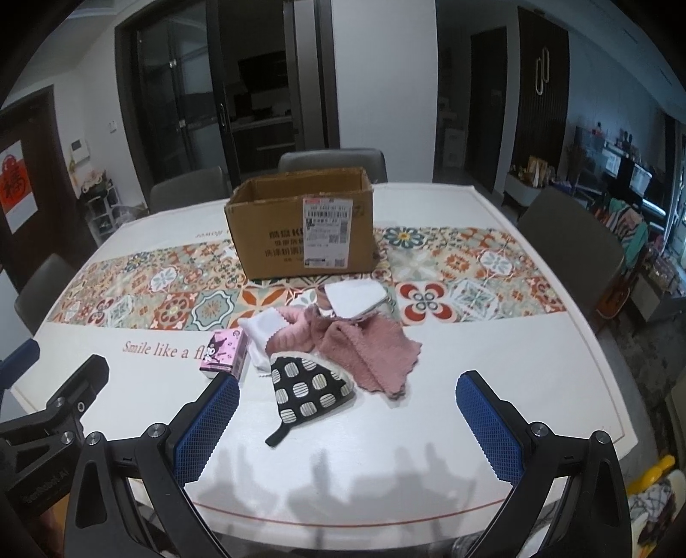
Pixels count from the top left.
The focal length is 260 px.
The spot at pixel (219, 486) is less than 21 inches from camera, true? Answer yes or no.
Answer: yes
From this vantage point, how far off is the spot at pixel (448, 462)? A rough figure will do.
Answer: Seen from the camera, the spot at pixel (448, 462) lies at a depth of 9 inches.
Depth reading at the spot at pixel (214, 402)? A rough figure will do.
Answer: The distance between the camera and the spot at pixel (214, 402) comes out to 3 inches.
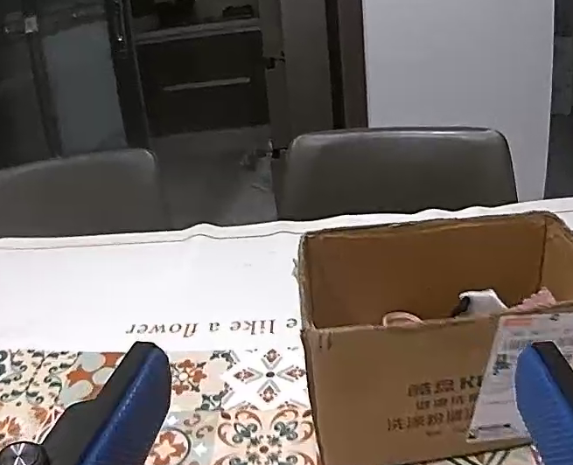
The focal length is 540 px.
The spot at pixel (6, 31) is less than 80 inches from camera, true? Answer yes or no.
Answer: yes
From this vantage point, how far off is the spot at pixel (170, 275)? A rough figure will do.
Answer: Seen from the camera, the spot at pixel (170, 275) lies at a depth of 28 inches.
Depth reading at the spot at pixel (296, 400)? A rough figure will do.
Answer: The distance between the camera and the spot at pixel (296, 400) comes out to 19 inches.
